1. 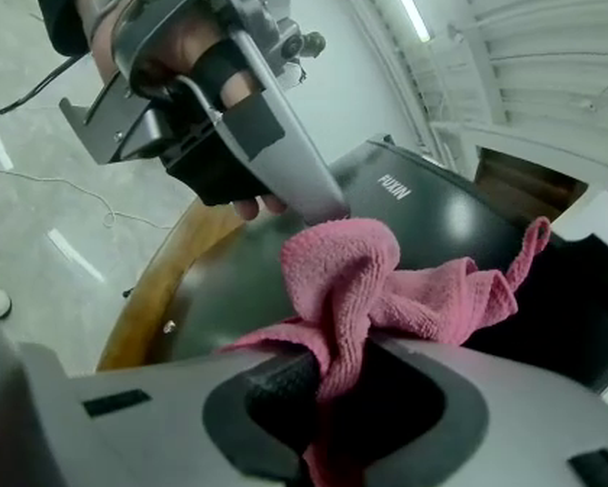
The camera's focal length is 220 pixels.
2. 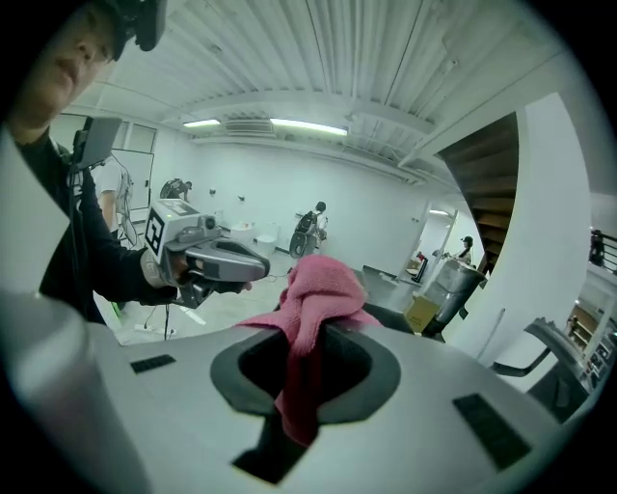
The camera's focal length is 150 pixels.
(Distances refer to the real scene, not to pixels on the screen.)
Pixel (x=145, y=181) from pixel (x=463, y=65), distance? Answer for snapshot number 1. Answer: 3.18 m.
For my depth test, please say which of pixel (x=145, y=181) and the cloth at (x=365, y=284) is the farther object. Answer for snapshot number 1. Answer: Pixel (x=145, y=181).
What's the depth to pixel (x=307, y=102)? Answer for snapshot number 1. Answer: 2.82 m.
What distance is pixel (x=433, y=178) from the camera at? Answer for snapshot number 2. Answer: 2.13 m.
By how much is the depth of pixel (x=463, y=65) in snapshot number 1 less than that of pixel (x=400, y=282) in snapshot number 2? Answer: 1.82 m.
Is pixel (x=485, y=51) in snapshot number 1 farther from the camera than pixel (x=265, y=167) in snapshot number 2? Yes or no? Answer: No.
